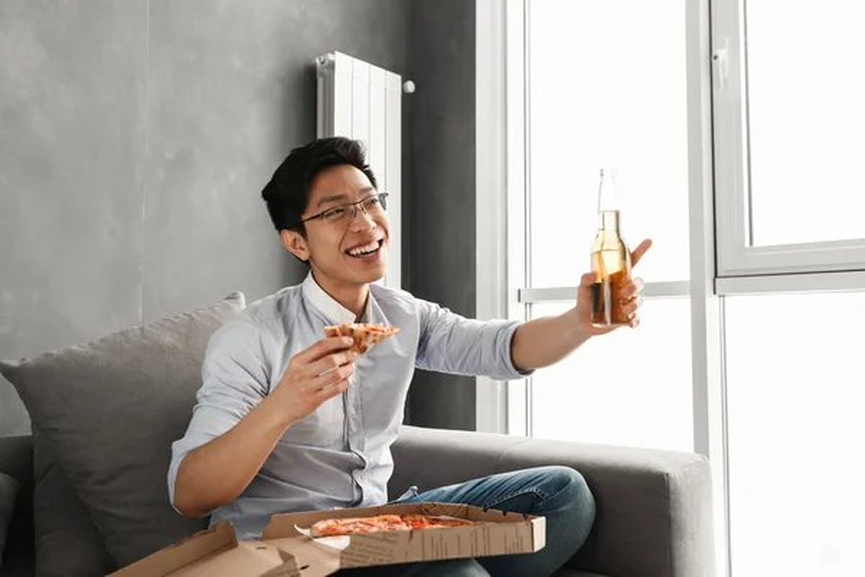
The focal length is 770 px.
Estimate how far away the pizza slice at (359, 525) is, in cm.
122.2
